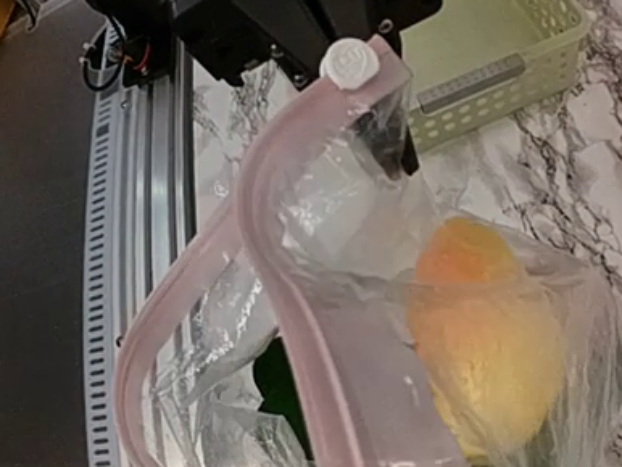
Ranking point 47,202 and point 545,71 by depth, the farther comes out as point 47,202.
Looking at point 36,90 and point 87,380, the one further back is point 36,90.
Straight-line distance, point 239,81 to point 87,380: 37.6 cm.
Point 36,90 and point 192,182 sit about 35.5 cm from each other.
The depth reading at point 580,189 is 39.0 cm.
